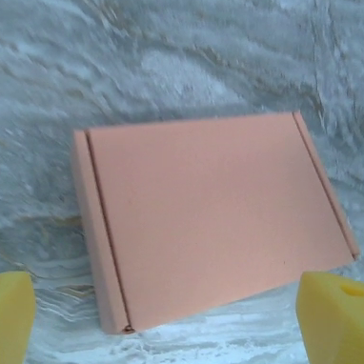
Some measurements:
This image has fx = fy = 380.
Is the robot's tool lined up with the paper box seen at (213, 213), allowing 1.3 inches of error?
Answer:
no
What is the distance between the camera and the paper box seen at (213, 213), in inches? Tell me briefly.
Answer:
The z-distance from the camera to the paper box seen at (213, 213) is 7.9 inches.
